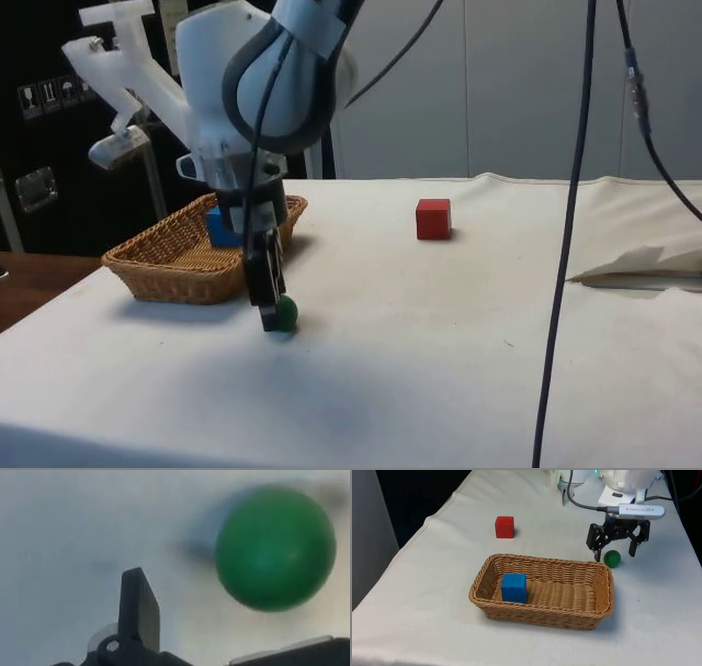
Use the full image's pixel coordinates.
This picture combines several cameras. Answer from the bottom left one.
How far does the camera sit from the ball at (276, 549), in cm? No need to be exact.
23 cm
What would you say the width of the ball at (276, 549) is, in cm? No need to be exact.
4 cm
